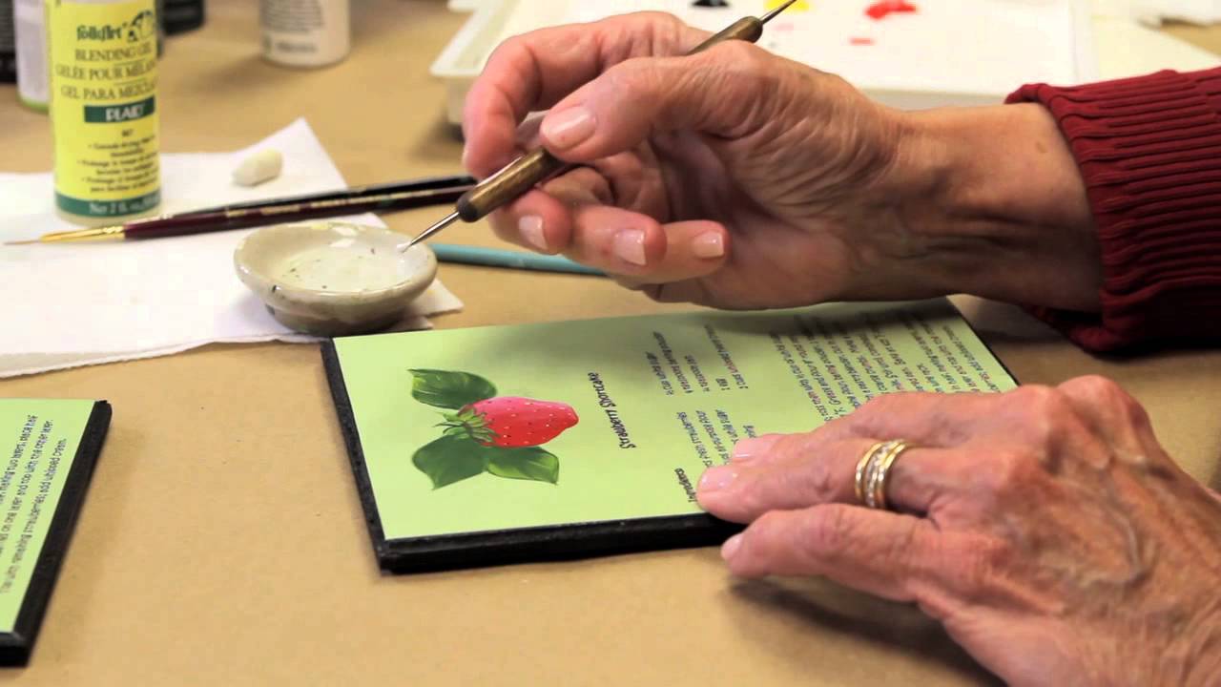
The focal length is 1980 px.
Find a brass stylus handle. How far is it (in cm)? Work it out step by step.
Position in the image: (556, 166)
Edge pixels: (458, 216), (763, 20)
Span in the image = sqrt((763 - 458)^2 + (216 - 20)^2) = 363 px
Actual span: about 10.7 cm
Depth = focal length * actual span / span in the image = 1980 * 10.7 / 363 = 58.4 cm
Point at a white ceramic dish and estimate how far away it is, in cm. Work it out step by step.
Position in the image: (334, 275)
Edge pixels: (236, 268), (431, 282)
Span in the image = sqrt((431 - 236)^2 + (282 - 268)^2) = 196 px
Actual span: about 6.1 cm
Depth = focal length * actual span / span in the image = 1980 * 6.1 / 196 = 61.6 cm
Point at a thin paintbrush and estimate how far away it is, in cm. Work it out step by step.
Position in the image: (275, 213)
Edge pixels: (11, 242), (469, 187)
Span in the image = sqrt((469 - 11)^2 + (242 - 187)^2) = 461 px
Actual span: about 15.7 cm
Depth = focal length * actual span / span in the image = 1980 * 15.7 / 461 = 67.4 cm
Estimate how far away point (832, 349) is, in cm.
60.6
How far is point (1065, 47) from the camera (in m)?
0.81
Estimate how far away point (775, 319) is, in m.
0.62
